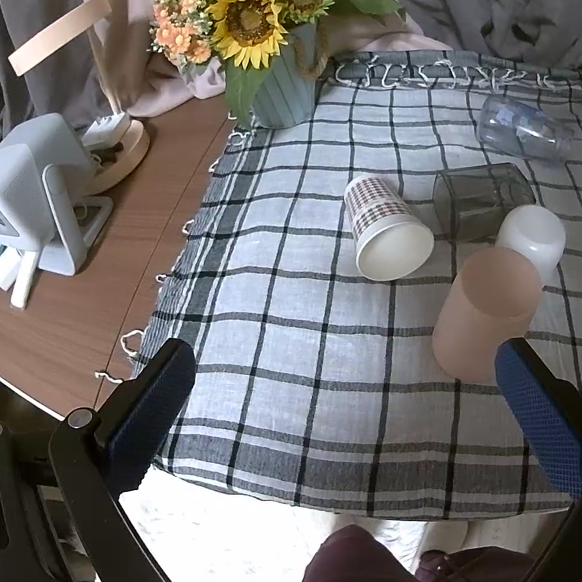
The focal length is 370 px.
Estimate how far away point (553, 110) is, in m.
0.51
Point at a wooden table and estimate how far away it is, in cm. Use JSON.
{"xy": [68, 315], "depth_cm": 36.9}
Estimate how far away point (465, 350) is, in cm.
24.7
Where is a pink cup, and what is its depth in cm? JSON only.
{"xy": [483, 309], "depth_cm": 21.3}
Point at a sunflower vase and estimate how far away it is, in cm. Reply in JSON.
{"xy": [277, 88], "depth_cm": 47.3}
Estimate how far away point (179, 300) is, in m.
0.36
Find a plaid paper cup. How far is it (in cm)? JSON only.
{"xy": [388, 225], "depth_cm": 30.9}
